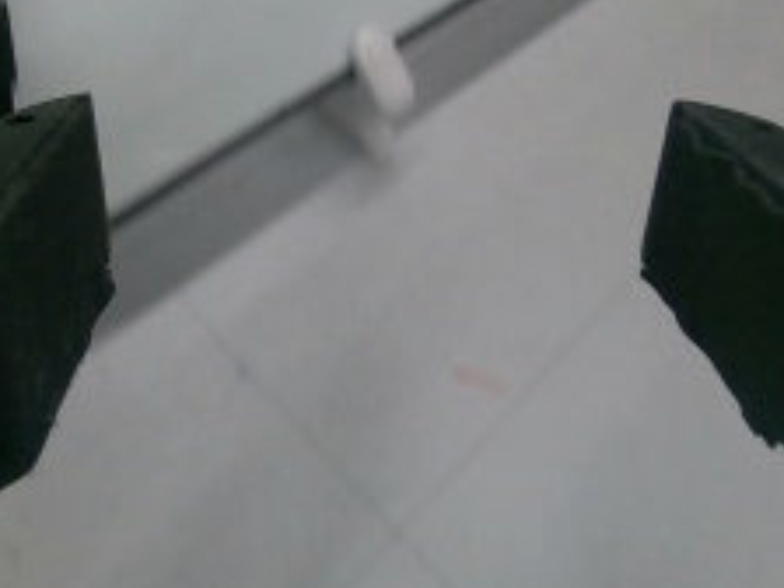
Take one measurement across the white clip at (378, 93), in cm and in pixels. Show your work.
True size ≈ 1.6 cm
Opposite edges: (354, 83), (412, 107)
Size in the image = √((412 − 354)² + (107 − 83)²) = 63 px
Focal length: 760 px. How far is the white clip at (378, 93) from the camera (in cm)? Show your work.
Distance = focal length × true size ÷ size in the image = 760 × 1.6 ÷ 63 = 19.3 cm
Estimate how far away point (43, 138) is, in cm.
9.2
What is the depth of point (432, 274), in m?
0.200
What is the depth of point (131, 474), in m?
0.162
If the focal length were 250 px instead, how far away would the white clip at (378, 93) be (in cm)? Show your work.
Distance = focal length × true size ÷ size in the image = 250 × 1.6 ÷ 63 = 6.3 cm
